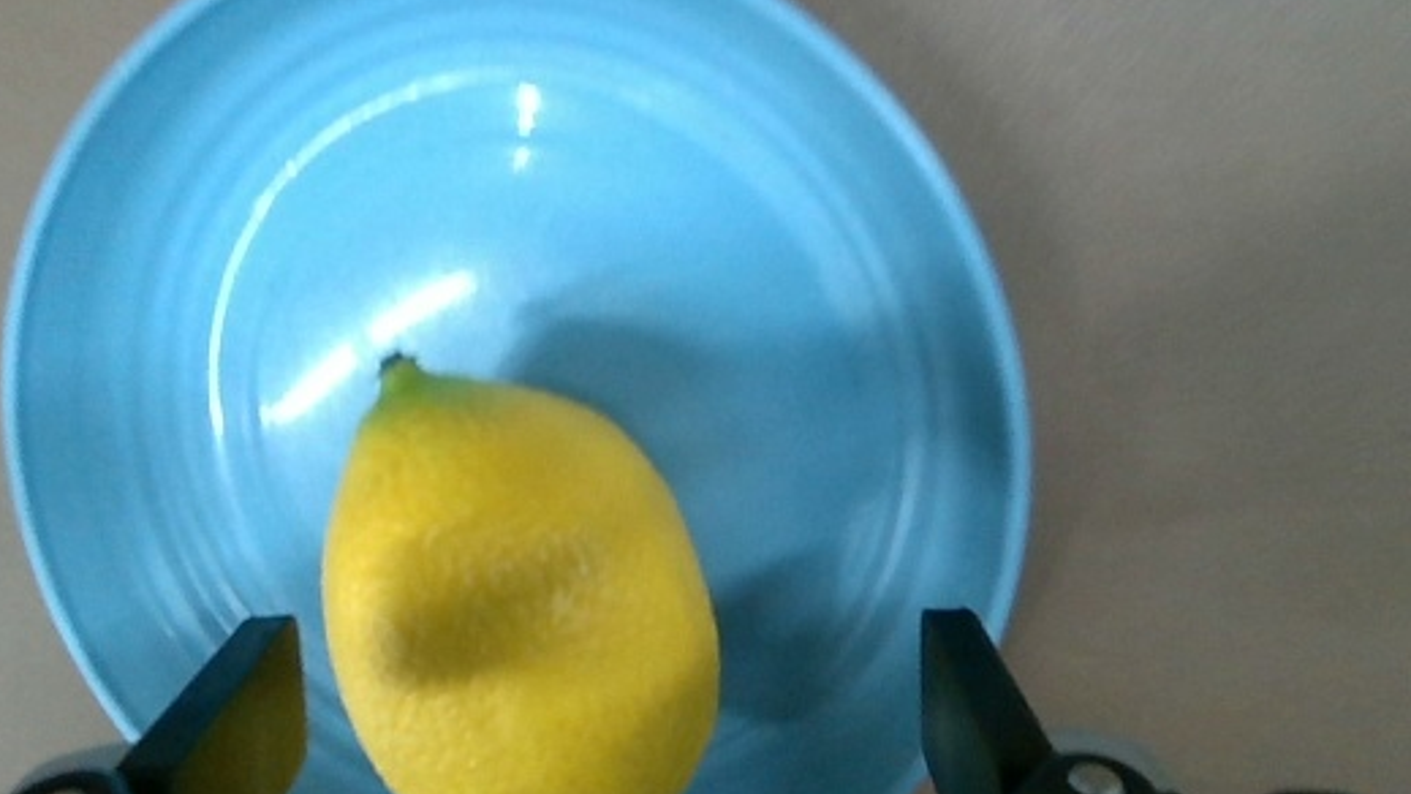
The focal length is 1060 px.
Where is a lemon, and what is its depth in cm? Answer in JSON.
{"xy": [517, 618], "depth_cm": 15.5}
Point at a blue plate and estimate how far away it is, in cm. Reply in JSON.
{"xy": [626, 134], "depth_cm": 19.6}
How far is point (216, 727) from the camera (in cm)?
12.1
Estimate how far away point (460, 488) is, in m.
0.161
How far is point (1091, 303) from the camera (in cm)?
19.5
